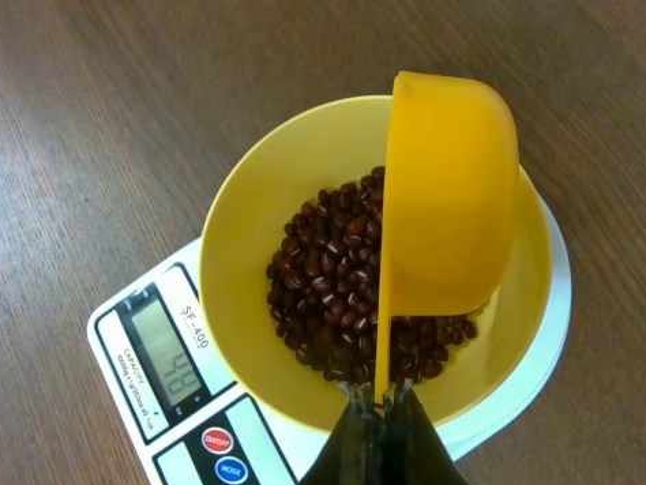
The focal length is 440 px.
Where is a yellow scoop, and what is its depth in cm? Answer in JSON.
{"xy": [453, 142], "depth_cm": 11.2}
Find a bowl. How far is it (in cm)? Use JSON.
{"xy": [316, 154], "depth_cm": 18.0}
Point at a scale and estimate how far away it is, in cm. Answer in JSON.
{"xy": [213, 442], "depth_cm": 19.7}
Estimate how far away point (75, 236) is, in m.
0.25
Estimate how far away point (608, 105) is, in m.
0.25
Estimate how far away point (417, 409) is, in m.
0.08
